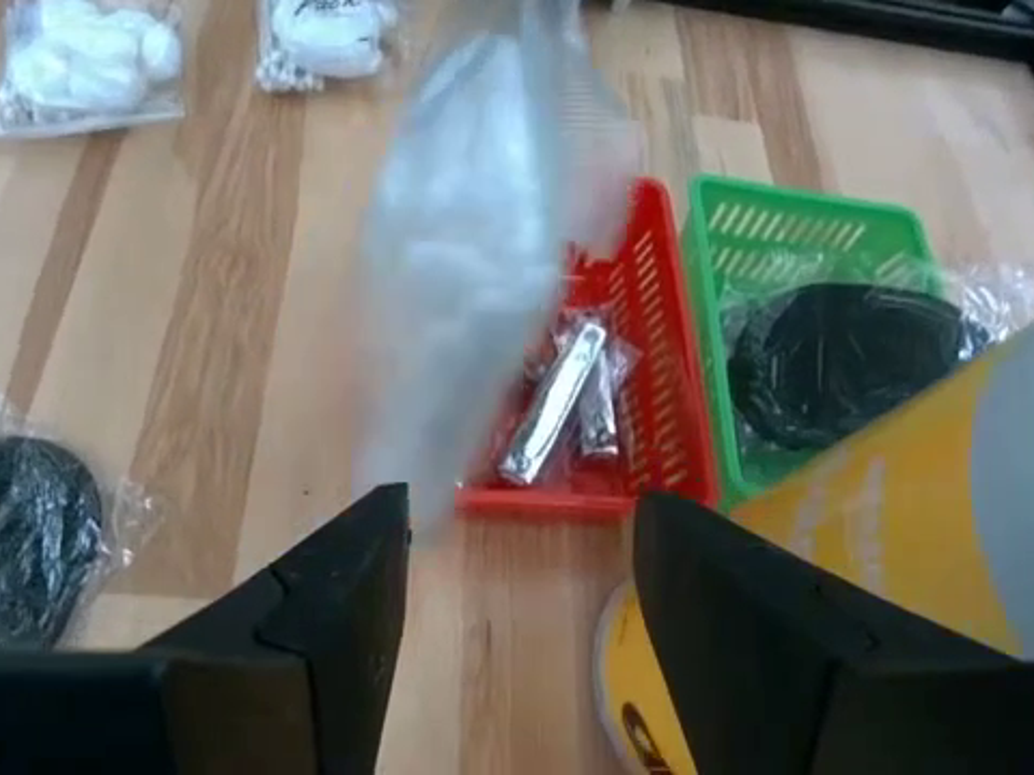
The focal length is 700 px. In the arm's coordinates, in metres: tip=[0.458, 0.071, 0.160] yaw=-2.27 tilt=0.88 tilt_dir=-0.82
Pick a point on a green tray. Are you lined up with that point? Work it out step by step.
Green tray: pixel (772, 237)
Where the gripper would land if lowered vertically: (417, 662)
Error right in the picture ≈ 0.161 m
Error up in the picture ≈ 0.193 m
Picture right, in the arm's axes = (cos(yaw), sin(yaw)) = (cos(-2.27), sin(-2.27)) = (-0.644, -0.765)
Picture up, in the arm's axes = (-sin(yaw), cos(yaw)) = (0.765, -0.644)
Move = error right × picture right + error up × picture up = 0.161 × (-0.644, -0.765) + 0.193 × (0.765, -0.644) = (0.044, -0.247) m
Target = tip + move = (0.458, 0.071) + (0.044, -0.247) = (0.502, -0.176) m
Length of the move = √(0.044² + (-0.247)²) = 0.251 m
Lined up (within 0.02 m)? 0.251 ≥ 0.02, so no
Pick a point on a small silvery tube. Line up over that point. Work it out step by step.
Small silvery tube: pixel (563, 388)
Where the gripper would land if lowered vertically: (417, 662)
Error right in the picture ≈ 0.055 m
Error up in the picture ≈ 0.108 m
Picture right, in the arm's axes = (cos(yaw), sin(yaw)) = (cos(-2.27), sin(-2.27)) = (-0.644, -0.765)
Picture up, in the arm's axes = (-sin(yaw), cos(yaw)) = (0.765, -0.644)
Move = error right × picture right + error up × picture up = 0.055 × (-0.644, -0.765) + 0.108 × (0.765, -0.644) = (0.047, -0.112) m
Target = tip + move = (0.458, 0.071) + (0.047, -0.112) = (0.505, -0.041) m
Length of the move = √(0.047² + (-0.112)²) = 0.121 m
Lined up to begin with (within 0.02 m)? 0.121 ≥ 0.02, so no
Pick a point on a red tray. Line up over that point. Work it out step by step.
Red tray: pixel (630, 287)
Where the gripper would land if lowered vertically: (417, 662)
Error right in the picture ≈ 0.090 m
Error up in the picture ≈ 0.162 m
Picture right, in the arm's axes = (cos(yaw), sin(yaw)) = (cos(-2.27), sin(-2.27)) = (-0.644, -0.765)
Picture up, in the arm's axes = (-sin(yaw), cos(yaw)) = (0.765, -0.644)
Move = error right × picture right + error up × picture up = 0.090 × (-0.644, -0.765) + 0.162 × (0.765, -0.644) = (0.066, -0.173) m
Target = tip + move = (0.458, 0.071) + (0.066, -0.173) = (0.524, -0.102) m
Length of the move = √(0.066² + (-0.173)²) = 0.185 m
Lined up to begin with (within 0.02 m)? 0.185 ≥ 0.02, so no
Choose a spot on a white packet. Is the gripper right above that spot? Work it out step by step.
White packet: pixel (93, 72)
Where the gripper would land if lowered vertically: (417, 662)
Error right in the picture ≈ -0.170 m
Error up in the picture ≈ 0.262 m
Picture right, in the arm's axes = (cos(yaw), sin(yaw)) = (cos(-2.27), sin(-2.27)) = (-0.644, -0.765)
Picture up, in the arm's axes = (-sin(yaw), cos(yaw)) = (0.765, -0.644)
Move = error right × picture right + error up × picture up = -0.170 × (-0.644, -0.765) + 0.262 × (0.765, -0.644) = (0.310, -0.039) m
Target = tip + move = (0.458, 0.071) + (0.310, -0.039) = (0.768, 0.032) m
Length of the move = √(0.310² + (-0.039)²) = 0.312 m
Lined up (within 0.02 m)? 0.312 ≥ 0.02, so no
